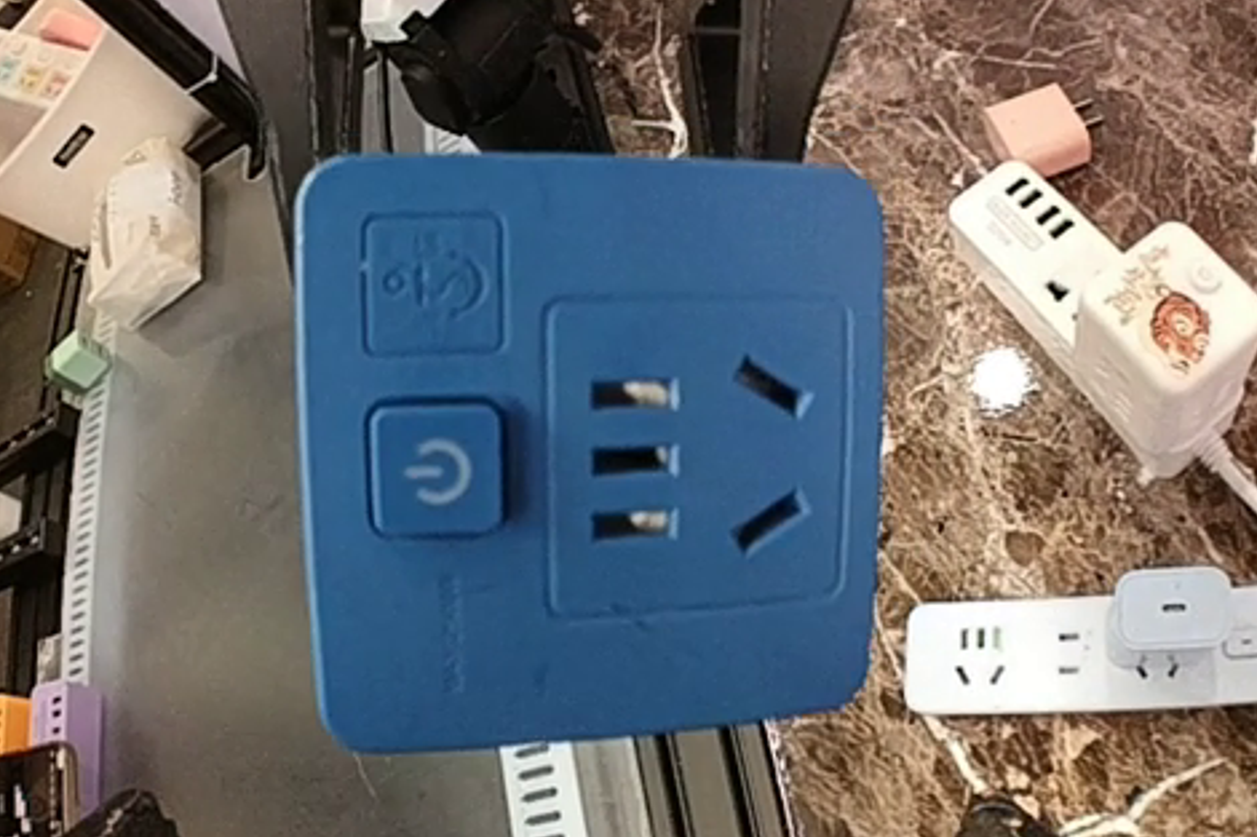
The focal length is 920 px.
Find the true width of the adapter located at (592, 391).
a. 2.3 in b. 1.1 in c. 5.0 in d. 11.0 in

a

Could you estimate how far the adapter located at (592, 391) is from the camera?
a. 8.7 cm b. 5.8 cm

a

